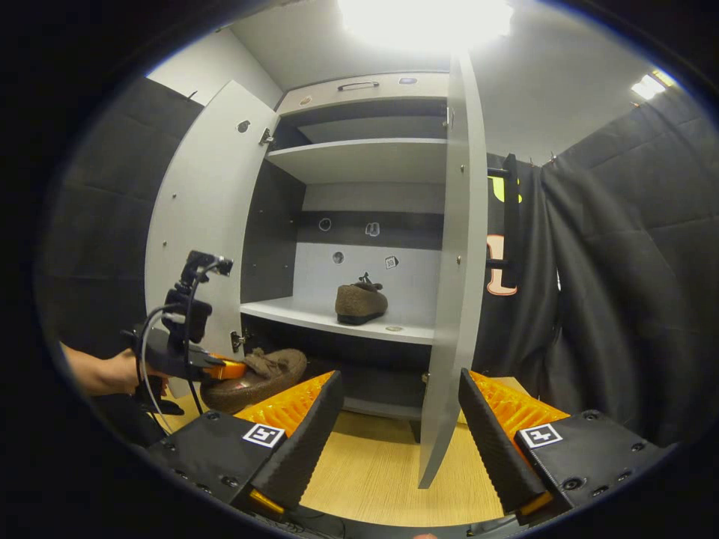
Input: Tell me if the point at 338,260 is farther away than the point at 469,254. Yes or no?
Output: yes
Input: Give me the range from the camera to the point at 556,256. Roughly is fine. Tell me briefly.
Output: The point at 556,256 sits about 93 cm away.
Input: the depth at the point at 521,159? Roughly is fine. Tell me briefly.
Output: Close to 112 cm.
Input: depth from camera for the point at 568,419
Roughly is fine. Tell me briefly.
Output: Looks like 5 cm.
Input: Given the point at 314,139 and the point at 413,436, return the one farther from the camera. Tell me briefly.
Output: Probably the point at 314,139.
